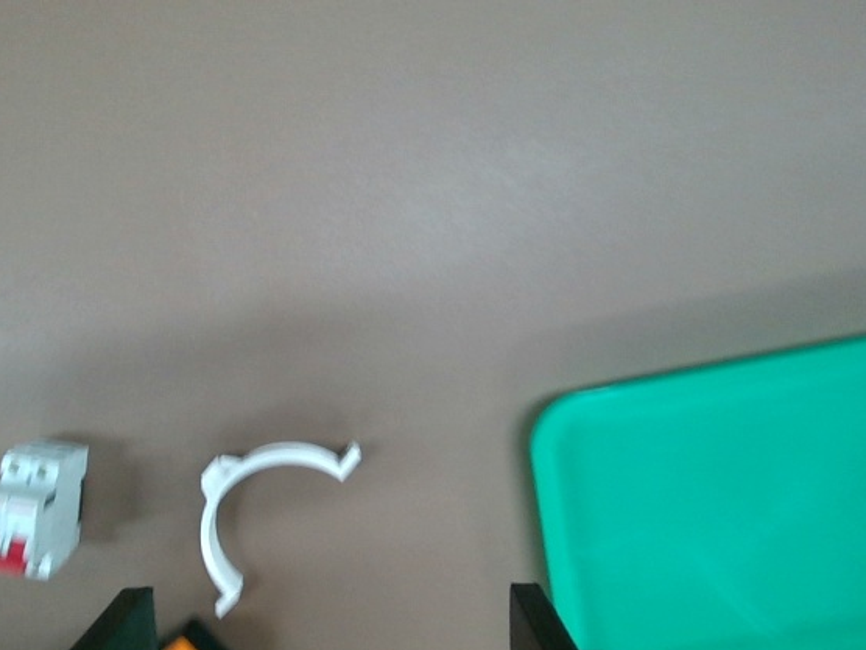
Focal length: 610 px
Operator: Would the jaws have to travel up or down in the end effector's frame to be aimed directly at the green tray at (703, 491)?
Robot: down
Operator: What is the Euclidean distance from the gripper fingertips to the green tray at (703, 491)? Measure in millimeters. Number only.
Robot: 360
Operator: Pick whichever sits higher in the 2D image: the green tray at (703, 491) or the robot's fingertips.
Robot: the green tray at (703, 491)
